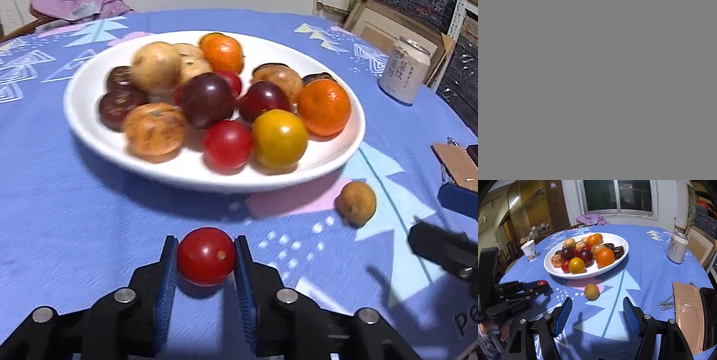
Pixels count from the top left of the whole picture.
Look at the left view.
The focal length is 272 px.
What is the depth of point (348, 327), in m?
0.066
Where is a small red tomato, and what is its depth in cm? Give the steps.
Pixel: (205, 256)
Edges: (206, 227), (206, 286)
Apparent span = 286 - 227 = 59 px
Actual span ~ 2.6 cm
Distance = focal length * actual span / apparent span = 272 * 2.6 / 59 = 12.0 cm
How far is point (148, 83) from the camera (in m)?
0.199
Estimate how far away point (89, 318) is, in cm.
6.6
